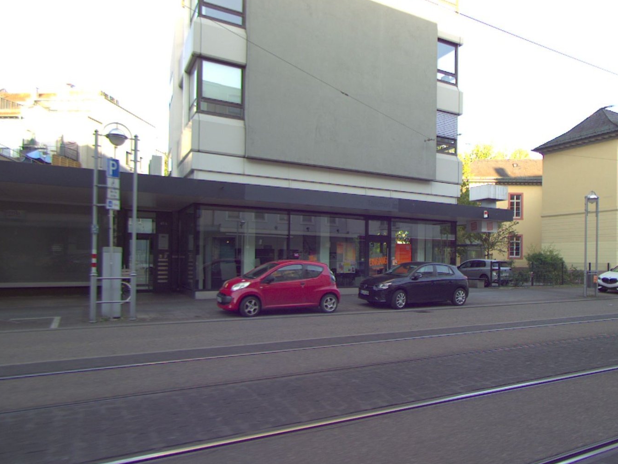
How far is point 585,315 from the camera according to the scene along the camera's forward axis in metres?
10.4

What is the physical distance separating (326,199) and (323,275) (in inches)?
147

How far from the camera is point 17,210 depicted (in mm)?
16058

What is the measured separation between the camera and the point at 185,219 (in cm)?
1943

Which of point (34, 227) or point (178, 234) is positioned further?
point (178, 234)

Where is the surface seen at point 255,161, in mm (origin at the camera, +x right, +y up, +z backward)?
(-1933, 2441, -16972)

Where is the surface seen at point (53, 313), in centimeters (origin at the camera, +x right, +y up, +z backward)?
(-625, -193, -1180)

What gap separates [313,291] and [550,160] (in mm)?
24924

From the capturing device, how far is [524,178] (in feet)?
143

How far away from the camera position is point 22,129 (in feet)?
139

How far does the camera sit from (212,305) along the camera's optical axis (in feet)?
44.5

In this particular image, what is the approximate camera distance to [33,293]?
16.2 m

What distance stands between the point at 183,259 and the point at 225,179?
6054 mm

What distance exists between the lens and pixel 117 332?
9.06 meters

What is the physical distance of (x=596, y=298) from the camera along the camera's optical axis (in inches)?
643

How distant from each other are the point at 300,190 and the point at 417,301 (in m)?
5.39

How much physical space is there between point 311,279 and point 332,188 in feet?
20.5

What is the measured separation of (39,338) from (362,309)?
7925 mm

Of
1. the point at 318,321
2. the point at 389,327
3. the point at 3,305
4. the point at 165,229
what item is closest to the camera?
the point at 389,327

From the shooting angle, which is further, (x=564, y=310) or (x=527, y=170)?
(x=527, y=170)

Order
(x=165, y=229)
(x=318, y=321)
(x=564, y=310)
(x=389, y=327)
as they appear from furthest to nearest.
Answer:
(x=165, y=229) → (x=564, y=310) → (x=318, y=321) → (x=389, y=327)

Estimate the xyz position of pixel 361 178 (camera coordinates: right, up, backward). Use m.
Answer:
(2.20, 2.12, -18.85)

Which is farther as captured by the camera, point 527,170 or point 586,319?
point 527,170
